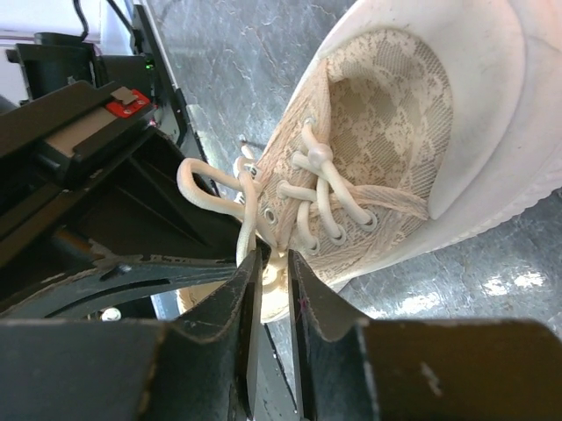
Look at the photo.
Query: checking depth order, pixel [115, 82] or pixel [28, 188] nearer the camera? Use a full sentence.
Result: Between pixel [115, 82] and pixel [28, 188], the one more in the foreground is pixel [28, 188].
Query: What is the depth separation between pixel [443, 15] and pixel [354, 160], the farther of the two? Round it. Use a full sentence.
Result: Subtracting the depth of pixel [443, 15] from that of pixel [354, 160] gives 6 cm.
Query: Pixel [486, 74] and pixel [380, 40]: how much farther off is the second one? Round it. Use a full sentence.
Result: The front-to-back separation from pixel [486, 74] back to pixel [380, 40] is 2 cm.
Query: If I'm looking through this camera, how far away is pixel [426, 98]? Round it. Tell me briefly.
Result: The scene depth at pixel [426, 98] is 10 cm.
